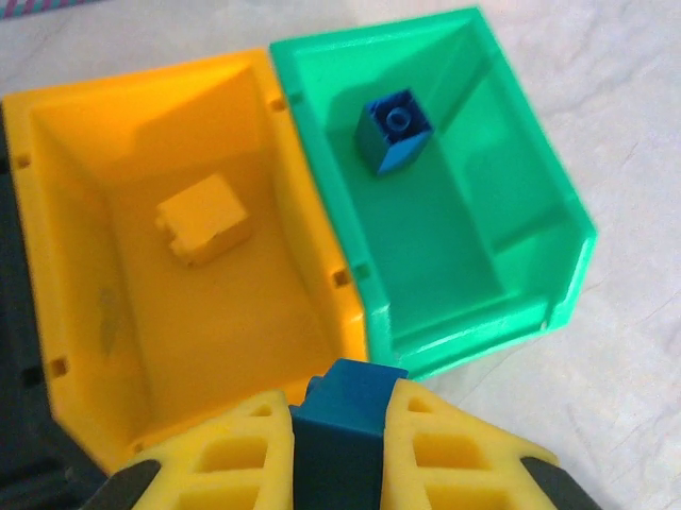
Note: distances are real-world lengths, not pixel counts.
* **pixel (128,271) to pixel (653,46) straight line:** 43.7cm
* **pixel (541,49) depth estimate:** 32.8cm
* **pixel (128,271) depth:** 24.1cm
